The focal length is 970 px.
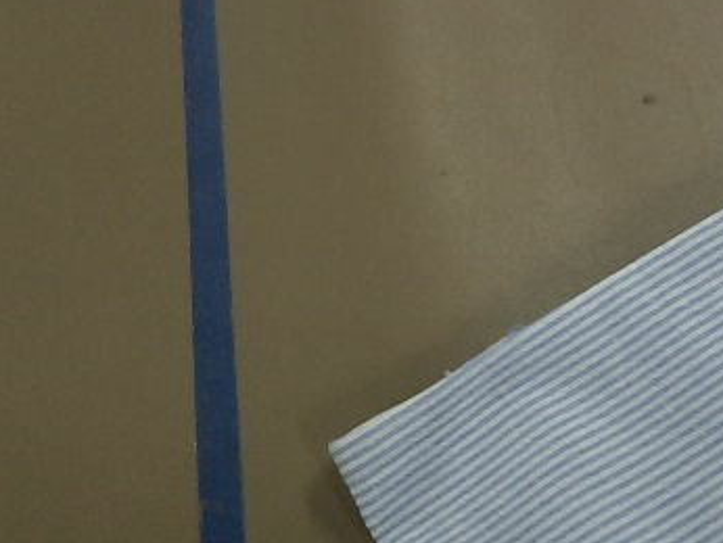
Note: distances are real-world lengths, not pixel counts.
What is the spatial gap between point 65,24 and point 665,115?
0.167 meters

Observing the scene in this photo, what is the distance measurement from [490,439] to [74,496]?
3.72 inches

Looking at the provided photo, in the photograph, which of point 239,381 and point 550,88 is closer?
point 239,381

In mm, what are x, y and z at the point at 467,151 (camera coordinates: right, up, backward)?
(28, 31, -255)

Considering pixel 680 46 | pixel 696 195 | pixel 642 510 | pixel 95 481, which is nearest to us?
pixel 642 510

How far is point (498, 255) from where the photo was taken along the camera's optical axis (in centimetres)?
24.1

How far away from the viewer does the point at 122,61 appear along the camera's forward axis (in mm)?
274

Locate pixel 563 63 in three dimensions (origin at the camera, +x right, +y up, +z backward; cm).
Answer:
(5.5, 5.7, -26.5)

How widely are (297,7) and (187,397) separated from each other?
4.60 inches

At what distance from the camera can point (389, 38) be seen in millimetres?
272

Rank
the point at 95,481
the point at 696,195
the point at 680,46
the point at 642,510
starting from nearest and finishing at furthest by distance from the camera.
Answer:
the point at 642,510 → the point at 95,481 → the point at 696,195 → the point at 680,46

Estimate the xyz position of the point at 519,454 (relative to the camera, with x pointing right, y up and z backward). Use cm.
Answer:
(3.4, -4.0, -20.9)

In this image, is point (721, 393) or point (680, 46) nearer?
point (721, 393)

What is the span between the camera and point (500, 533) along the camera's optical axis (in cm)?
20.3

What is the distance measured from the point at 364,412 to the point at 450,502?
1.23 inches

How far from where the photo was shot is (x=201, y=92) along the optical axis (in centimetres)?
26.8

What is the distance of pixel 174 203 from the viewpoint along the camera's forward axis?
0.254 meters

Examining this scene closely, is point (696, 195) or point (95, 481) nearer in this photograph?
point (95, 481)

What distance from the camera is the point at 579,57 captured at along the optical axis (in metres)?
0.266

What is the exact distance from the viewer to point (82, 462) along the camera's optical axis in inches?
8.88

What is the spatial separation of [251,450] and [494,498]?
57mm

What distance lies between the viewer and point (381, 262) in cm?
24.3

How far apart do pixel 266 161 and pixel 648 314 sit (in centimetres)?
10.5
